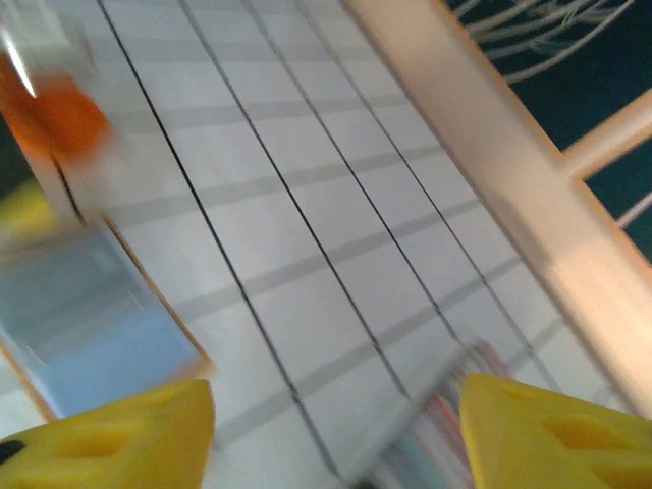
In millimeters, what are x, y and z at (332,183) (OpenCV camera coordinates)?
(8, -75, 468)

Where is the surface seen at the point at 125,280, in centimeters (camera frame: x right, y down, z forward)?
(-15.4, 2.5, 30.8)

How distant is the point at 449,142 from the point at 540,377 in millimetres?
359

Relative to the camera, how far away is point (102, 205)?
0.334 metres

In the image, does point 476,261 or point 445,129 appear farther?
point 445,129

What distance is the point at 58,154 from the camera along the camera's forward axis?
1.093ft

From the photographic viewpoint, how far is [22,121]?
0.300m

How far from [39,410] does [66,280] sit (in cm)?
8.6

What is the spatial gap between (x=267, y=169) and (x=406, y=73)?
0.371 m

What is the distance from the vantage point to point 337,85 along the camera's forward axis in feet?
1.851

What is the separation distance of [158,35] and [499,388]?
0.513m

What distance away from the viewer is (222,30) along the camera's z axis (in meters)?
0.507

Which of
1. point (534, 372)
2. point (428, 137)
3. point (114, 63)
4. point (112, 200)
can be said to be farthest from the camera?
point (428, 137)

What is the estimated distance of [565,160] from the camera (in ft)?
1.754

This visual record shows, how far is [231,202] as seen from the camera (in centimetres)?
39.3

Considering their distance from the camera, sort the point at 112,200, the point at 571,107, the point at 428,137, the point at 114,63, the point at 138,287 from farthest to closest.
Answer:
the point at 428,137, the point at 571,107, the point at 114,63, the point at 112,200, the point at 138,287

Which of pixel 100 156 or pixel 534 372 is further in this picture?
pixel 534 372

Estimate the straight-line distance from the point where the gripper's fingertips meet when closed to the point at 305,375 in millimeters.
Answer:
263

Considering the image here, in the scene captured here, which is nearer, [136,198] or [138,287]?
[138,287]

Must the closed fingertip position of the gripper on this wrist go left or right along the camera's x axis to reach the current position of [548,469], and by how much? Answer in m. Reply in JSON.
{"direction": "right", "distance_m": 0.030}

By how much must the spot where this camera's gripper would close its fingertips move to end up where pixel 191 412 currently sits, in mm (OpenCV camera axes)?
(-29, -1, -12)

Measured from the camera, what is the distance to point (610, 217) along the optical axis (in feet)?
1.684

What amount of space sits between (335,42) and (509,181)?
0.338 metres

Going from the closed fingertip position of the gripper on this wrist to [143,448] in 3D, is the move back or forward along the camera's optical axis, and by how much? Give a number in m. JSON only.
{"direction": "back", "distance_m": 0.030}

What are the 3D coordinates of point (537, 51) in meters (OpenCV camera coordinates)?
(0.281, -0.262, 0.529)

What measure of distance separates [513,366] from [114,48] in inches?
22.05

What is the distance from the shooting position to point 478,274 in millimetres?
513
